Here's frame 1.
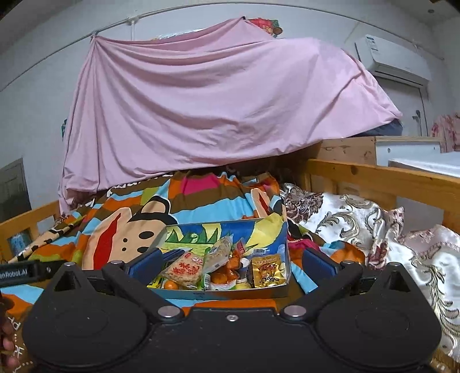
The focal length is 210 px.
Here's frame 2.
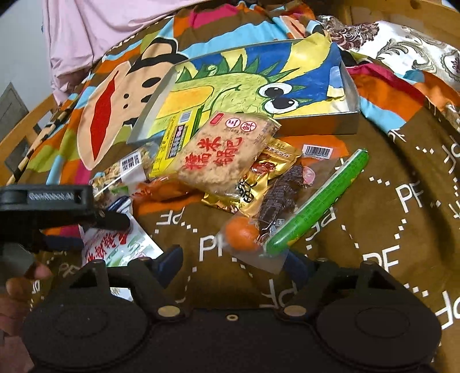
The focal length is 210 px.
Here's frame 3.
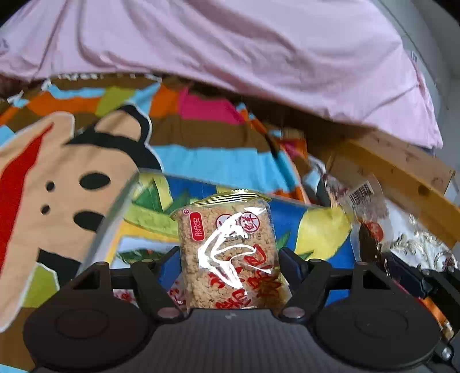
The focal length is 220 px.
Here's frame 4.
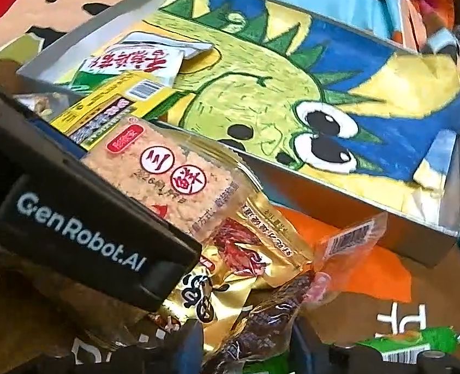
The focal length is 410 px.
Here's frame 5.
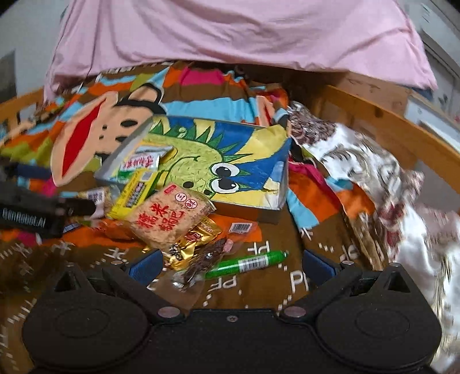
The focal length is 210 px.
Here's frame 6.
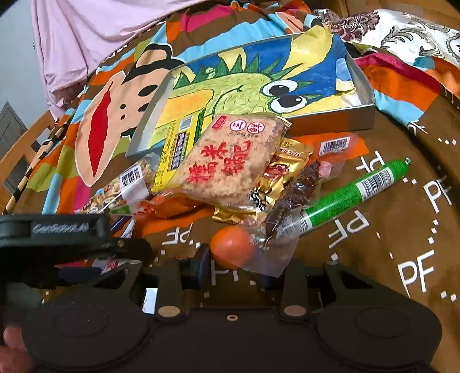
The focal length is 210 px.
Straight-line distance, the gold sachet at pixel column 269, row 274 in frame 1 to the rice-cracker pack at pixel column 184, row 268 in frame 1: 179mm.
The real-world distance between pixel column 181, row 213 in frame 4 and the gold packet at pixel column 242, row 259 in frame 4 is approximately 41mm.
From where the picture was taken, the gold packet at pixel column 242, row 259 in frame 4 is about 195mm away.
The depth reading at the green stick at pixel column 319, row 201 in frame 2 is 161mm.
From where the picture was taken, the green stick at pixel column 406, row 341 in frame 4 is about 169mm away.
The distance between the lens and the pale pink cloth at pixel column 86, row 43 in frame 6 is 527mm.
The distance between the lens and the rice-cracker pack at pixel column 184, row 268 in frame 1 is 436mm.
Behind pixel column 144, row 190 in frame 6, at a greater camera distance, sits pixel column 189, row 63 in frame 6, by 143mm.
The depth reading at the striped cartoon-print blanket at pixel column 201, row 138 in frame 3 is 361mm.
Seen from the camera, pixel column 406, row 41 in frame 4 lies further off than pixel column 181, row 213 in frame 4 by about 261mm.
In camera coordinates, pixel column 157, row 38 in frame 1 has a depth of 979mm.
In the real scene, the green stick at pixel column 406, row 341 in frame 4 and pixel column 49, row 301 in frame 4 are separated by 166mm, point to point.
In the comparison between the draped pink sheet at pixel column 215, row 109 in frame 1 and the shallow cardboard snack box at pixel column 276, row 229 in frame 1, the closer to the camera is the shallow cardboard snack box.
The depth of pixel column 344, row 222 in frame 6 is 138mm.
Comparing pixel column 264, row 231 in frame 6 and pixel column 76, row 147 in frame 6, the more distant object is pixel column 76, row 147 in frame 6.
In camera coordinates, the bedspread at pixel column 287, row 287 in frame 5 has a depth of 228mm.
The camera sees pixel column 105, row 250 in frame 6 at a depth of 123mm.
